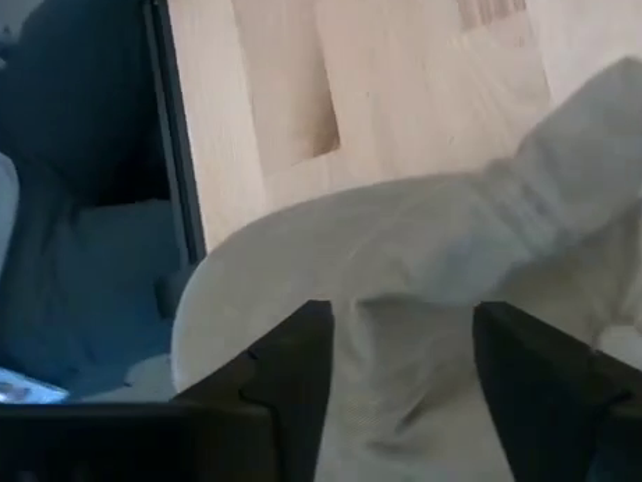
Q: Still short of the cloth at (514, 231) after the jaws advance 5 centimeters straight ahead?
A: no
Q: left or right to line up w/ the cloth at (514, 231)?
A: right
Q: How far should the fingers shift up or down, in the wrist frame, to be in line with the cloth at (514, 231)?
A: 0.8 centimeters up
